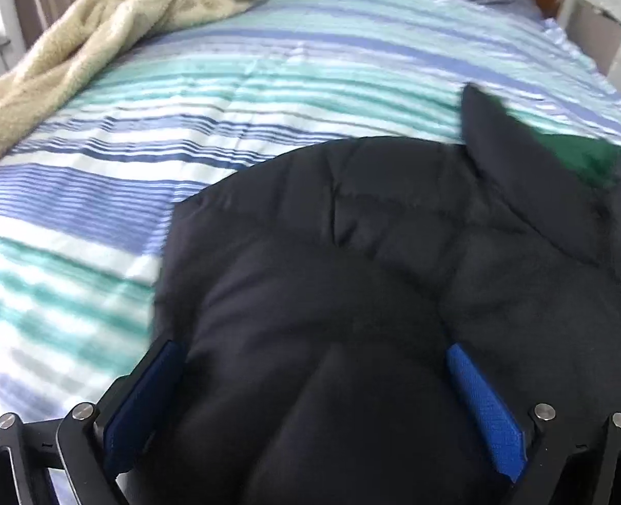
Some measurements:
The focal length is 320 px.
camera-nearest of the point at [278, 433] and the point at [550, 133] - The point at [278, 433]
the point at [371, 264] depth value - 130 mm
distant one of the point at [228, 115], the point at [362, 395] - The point at [228, 115]
range the point at [345, 109] to the point at [550, 133] - 206 mm
